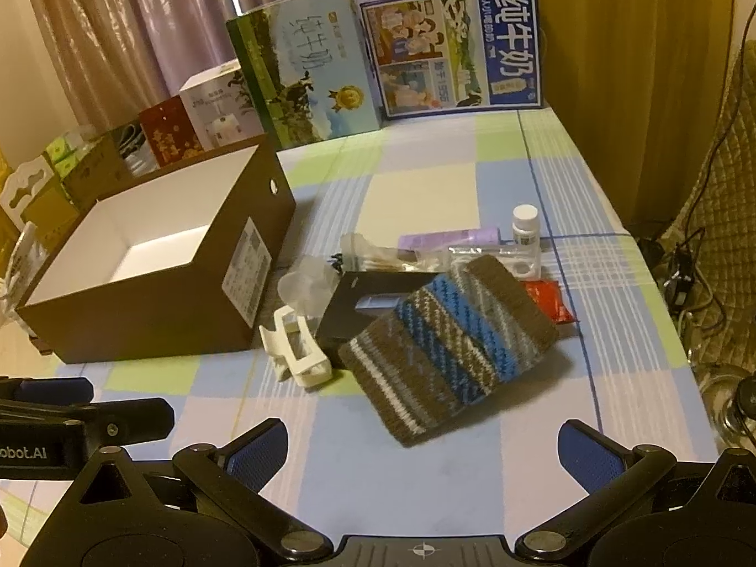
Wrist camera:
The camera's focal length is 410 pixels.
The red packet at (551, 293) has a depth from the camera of 334 millimetres.
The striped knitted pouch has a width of 87 millimetres.
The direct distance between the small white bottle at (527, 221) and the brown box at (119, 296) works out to 401 millimetres.
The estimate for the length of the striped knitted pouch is 136 millimetres.
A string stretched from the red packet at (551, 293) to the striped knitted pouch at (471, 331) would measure 95 millimetres.
